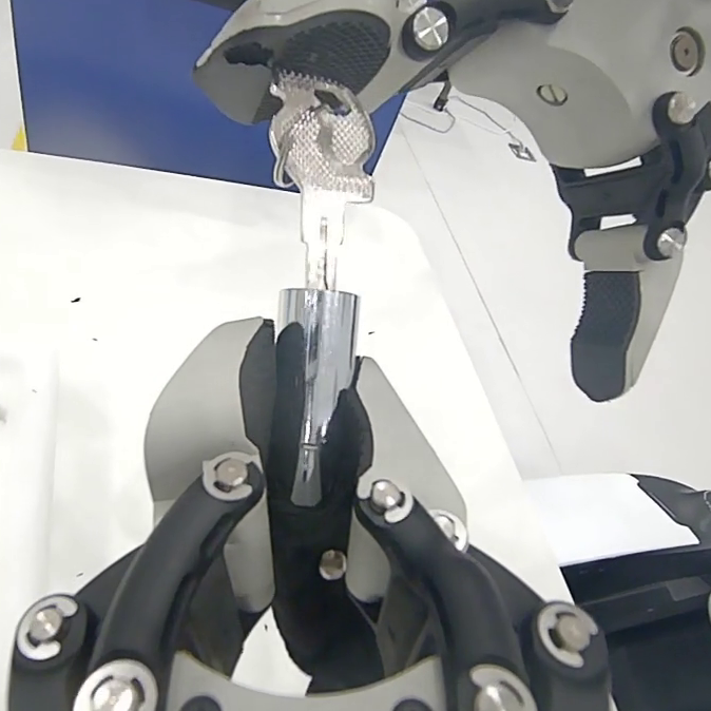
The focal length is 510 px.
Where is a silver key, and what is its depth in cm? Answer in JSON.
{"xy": [322, 136], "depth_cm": 11.9}
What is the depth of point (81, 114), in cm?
54.3
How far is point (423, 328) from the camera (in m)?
0.505
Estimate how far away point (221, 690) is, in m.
0.062
